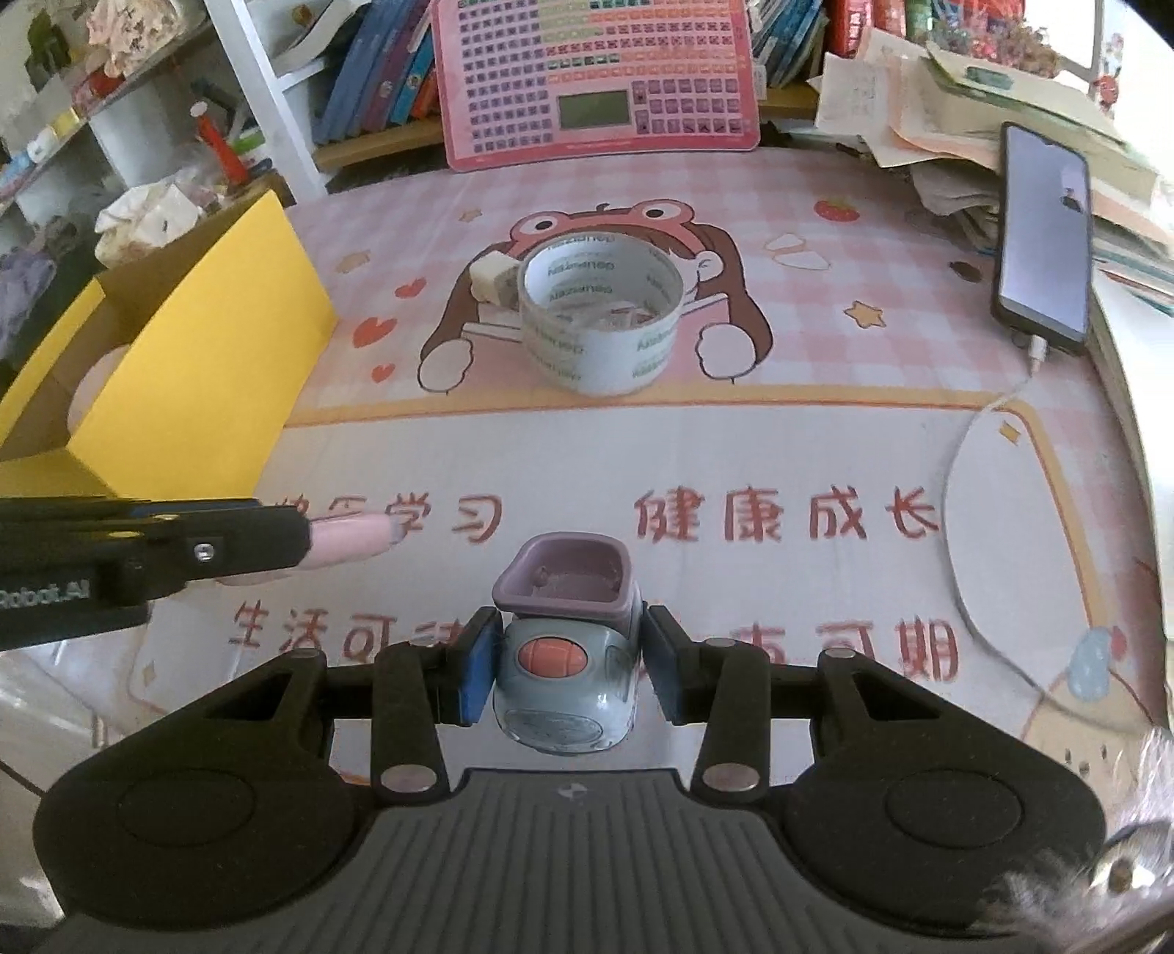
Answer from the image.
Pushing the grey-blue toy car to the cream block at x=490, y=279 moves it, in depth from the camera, farther
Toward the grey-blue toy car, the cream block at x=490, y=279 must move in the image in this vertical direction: down.
